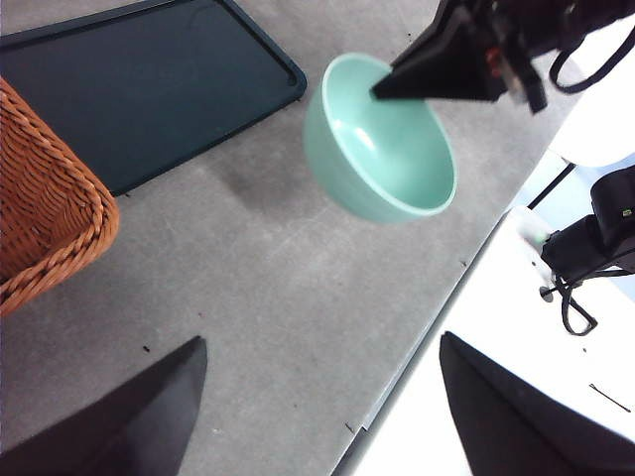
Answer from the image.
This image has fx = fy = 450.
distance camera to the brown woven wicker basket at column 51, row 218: 29.4 centimetres
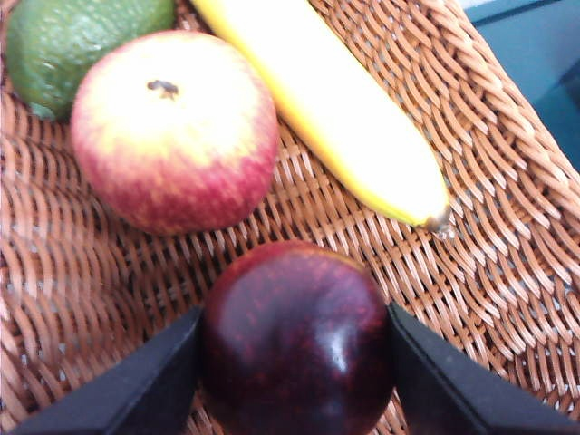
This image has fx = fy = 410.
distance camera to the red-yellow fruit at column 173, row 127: 12.4 centimetres
